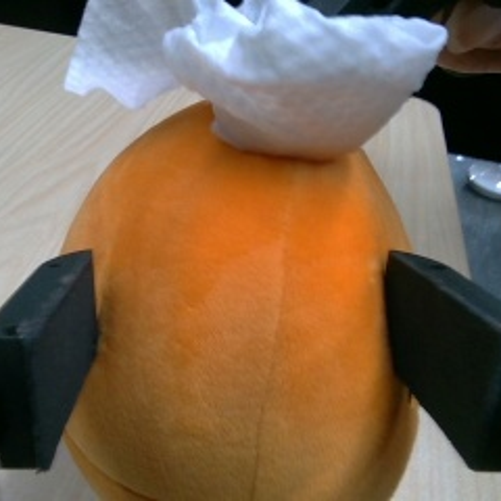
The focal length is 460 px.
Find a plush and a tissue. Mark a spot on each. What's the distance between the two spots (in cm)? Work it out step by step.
Plush: pixel (245, 401), depth ≈ 7.7 cm
Tissue: pixel (307, 78), depth ≈ 9.0 cm
Offset across the image ≈ 6.2 cm
Depth offset = 9.0 - 7.7 = 1.3 cm
Total distance = sqrt(offset across the image^2 + depth offset^2) = sqrt(6.2^2 + 1.3^2) = 6.3 cm
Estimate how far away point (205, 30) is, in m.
0.095
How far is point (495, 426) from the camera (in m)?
0.067
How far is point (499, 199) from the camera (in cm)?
145.5
